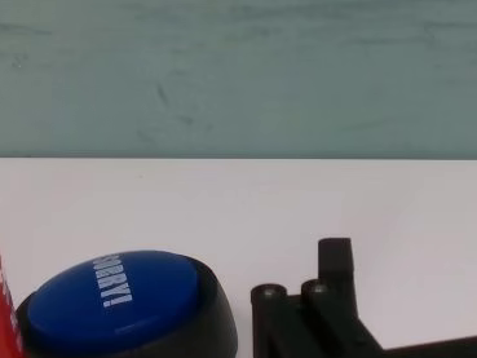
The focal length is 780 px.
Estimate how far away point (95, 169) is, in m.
0.544
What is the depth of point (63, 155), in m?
0.577
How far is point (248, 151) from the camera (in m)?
0.535
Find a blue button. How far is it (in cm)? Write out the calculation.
Location: (116, 303)
Edges: (30, 322), (198, 283)
Span in pixels = sqrt((198 - 30)^2 + (322 - 283)^2) = 172 px
True span ≈ 6.2 cm
Distance = focal length * true span / span in pixels = 780 * 6.2 / 172 = 28.1 cm
